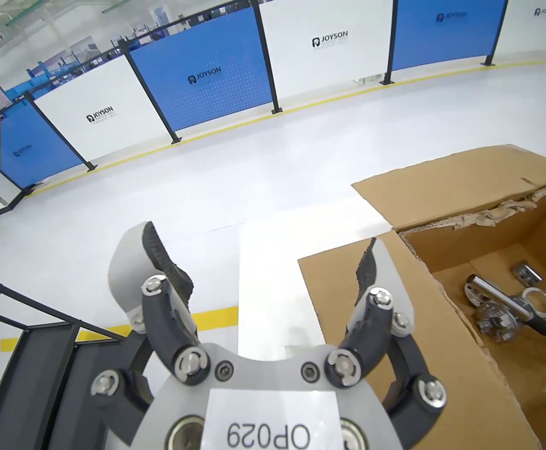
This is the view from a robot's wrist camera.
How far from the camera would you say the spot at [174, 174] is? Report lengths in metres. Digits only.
2.174
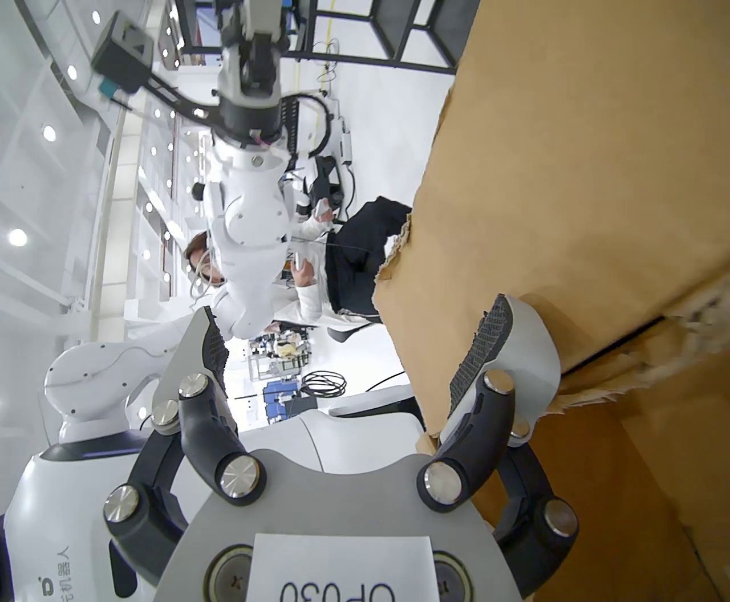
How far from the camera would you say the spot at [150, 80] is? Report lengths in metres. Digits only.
0.209
